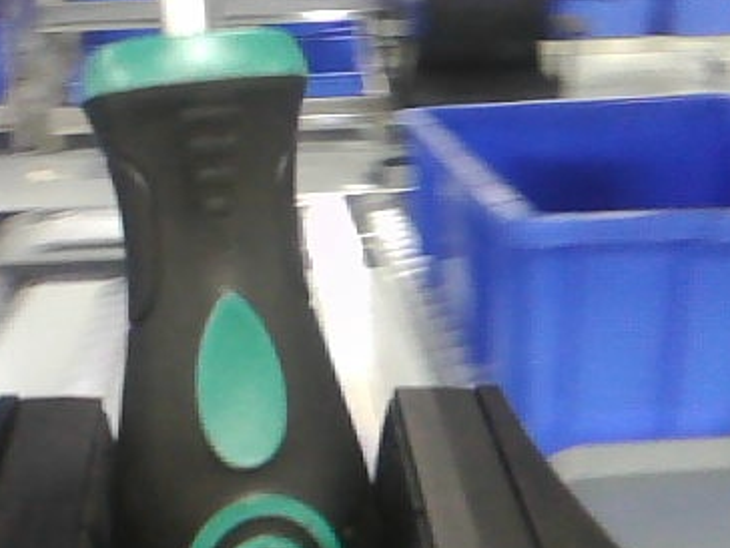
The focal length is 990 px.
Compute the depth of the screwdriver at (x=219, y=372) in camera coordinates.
Its depth is about 0.105m.
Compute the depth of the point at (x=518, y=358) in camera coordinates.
Its depth is about 0.668m.
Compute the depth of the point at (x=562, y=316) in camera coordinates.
Its depth is about 0.641m.
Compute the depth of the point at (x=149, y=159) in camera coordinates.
Its depth is about 0.108m.
